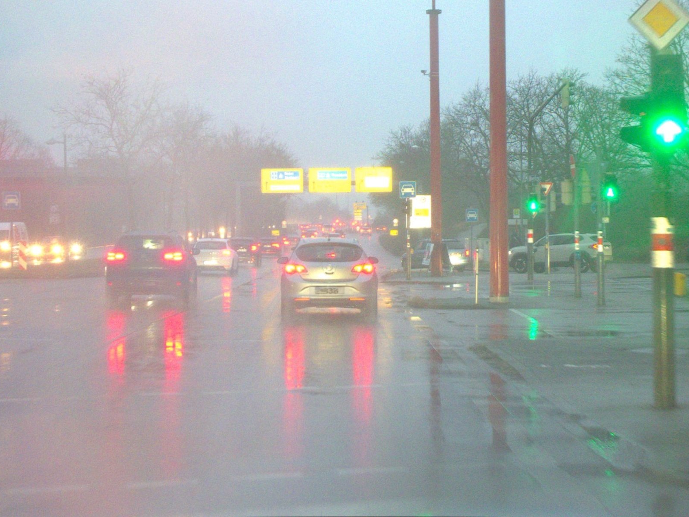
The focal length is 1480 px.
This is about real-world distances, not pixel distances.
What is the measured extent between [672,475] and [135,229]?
76.9ft

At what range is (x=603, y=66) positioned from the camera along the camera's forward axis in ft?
42.4

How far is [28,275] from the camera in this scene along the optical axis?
1785 inches

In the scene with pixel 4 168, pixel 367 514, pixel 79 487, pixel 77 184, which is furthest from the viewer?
pixel 77 184

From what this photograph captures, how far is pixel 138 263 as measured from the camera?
31.9 meters

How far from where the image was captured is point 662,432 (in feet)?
31.0

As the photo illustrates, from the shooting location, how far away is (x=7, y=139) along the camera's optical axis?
148 ft

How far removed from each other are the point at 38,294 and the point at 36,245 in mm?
6244

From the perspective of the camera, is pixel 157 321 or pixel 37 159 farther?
pixel 37 159

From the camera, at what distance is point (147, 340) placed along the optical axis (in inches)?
1258

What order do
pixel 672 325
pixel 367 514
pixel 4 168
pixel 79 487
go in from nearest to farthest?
1. pixel 367 514
2. pixel 79 487
3. pixel 672 325
4. pixel 4 168

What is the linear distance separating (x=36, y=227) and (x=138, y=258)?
67.7 ft

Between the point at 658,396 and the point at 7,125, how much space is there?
37.9m

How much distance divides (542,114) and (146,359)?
1997 cm

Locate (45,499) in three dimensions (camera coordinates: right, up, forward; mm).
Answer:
(-1741, -1390, 8602)

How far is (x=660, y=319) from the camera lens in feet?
31.2

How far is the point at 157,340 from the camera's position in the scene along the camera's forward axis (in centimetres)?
3195

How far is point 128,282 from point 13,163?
14.5 meters

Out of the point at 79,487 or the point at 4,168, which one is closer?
the point at 79,487

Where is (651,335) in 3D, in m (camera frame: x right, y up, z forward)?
(1.98, -0.49, 9.48)

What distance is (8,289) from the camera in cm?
4521

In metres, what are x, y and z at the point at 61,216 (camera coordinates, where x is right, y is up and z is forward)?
(-8.72, 1.27, 45.58)

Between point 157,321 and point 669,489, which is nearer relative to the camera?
point 669,489
